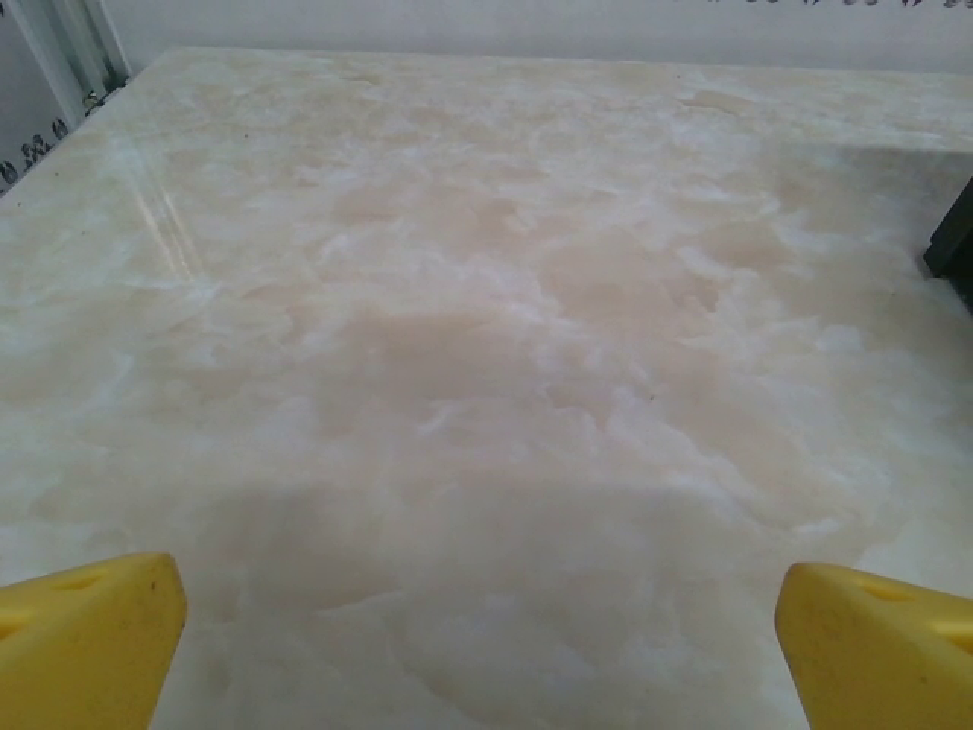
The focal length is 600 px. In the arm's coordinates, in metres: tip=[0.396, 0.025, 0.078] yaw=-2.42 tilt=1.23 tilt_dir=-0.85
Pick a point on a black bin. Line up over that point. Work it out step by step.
Black bin: at (960, 244)
Going straight down, the gripper lands at: (472, 707)
Offset right in the picture ~ 0.186 m
Offset up in the picture ~ 0.156 m
Picture right, in the arm's axes = (cos(yaw), sin(yaw)) = (cos(-2.42), sin(-2.42)) = (-0.751, -0.661)
Picture up, in the arm's axes = (-sin(yaw), cos(yaw)) = (0.661, -0.751)
Move = offset right * picture right + offset up * picture up = 0.186 * (-0.751, -0.661) + 0.156 * (0.661, -0.751) = (-0.037, -0.240) m
Target = tip + move = (0.396, 0.025) + (-0.037, -0.240) = (0.359, -0.215) m
Length of the move = sqrt((-0.037)**2 + (-0.240)**2) = 0.243 m
Lined up before the move (within 0.02 m)? 0.243 >= 0.02, so no
